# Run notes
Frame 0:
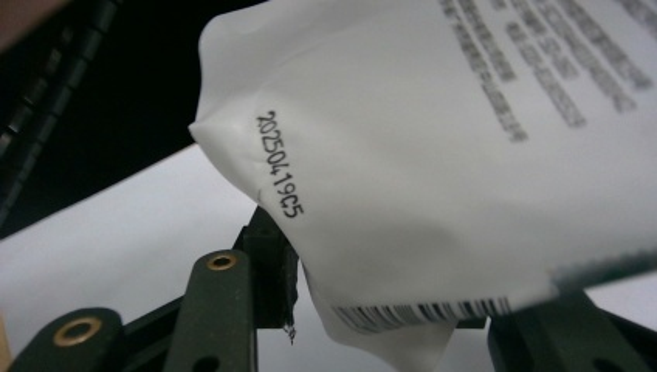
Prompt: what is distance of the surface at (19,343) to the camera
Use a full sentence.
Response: The surface at (19,343) appears at a camera distance of 197 millimetres.

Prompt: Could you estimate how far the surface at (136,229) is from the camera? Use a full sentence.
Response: Along the camera's viewing axis, the surface at (136,229) is 278 millimetres out.

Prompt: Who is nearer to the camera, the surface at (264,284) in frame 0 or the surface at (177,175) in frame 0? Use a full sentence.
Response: Between the surface at (264,284) in frame 0 and the surface at (177,175) in frame 0, the one more in the foreground is the surface at (264,284) in frame 0.

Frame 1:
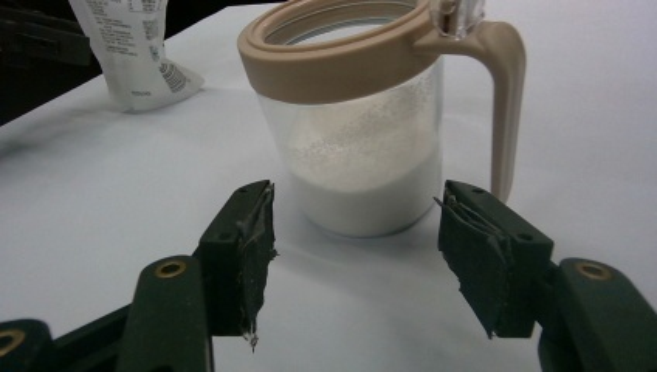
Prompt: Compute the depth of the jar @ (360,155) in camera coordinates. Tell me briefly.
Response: The jar @ (360,155) appears at a camera distance of 131 millimetres.

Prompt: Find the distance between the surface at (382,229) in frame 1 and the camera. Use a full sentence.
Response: The depth at the surface at (382,229) in frame 1 is 159 millimetres.

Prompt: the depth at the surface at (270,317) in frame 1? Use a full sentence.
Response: Relative to the camera, the surface at (270,317) in frame 1 sits at a depth of 147 millimetres.

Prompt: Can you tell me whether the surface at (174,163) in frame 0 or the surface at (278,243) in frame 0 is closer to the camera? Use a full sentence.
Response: Between the surface at (174,163) in frame 0 and the surface at (278,243) in frame 0, the one more in the foreground is the surface at (278,243) in frame 0.

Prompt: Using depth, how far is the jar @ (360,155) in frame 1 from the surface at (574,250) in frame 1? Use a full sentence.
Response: Going straight from the jar @ (360,155) in frame 1 to the surface at (574,250) in frame 1 covers 98 millimetres.

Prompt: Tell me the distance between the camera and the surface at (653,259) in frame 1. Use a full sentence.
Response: In camera coordinates, the surface at (653,259) in frame 1 has a depth of 130 millimetres.

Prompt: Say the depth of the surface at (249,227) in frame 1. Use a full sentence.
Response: From where the picture was taken, the surface at (249,227) in frame 1 is about 79 millimetres away.

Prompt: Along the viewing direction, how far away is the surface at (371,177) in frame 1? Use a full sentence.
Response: Looking through the camera, the surface at (371,177) in frame 1 is about 139 millimetres away.

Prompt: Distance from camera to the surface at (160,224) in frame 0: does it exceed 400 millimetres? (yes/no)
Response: No.

